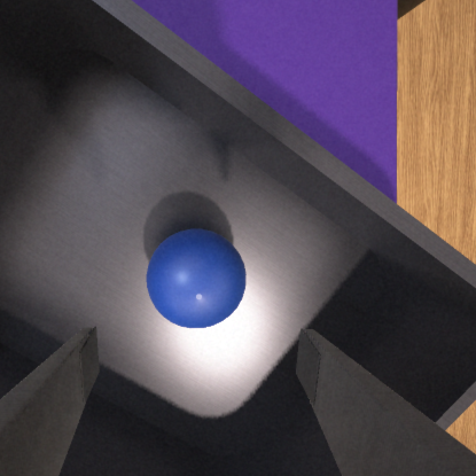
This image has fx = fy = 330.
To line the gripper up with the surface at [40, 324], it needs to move 10.4cm left.
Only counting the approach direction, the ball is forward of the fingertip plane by 5.4cm.
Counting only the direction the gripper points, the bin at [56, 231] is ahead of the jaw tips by 10.8cm.
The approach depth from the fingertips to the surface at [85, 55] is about 10.9cm.
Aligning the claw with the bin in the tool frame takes 8.7cm left and 2.1cm up.
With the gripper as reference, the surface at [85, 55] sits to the left.
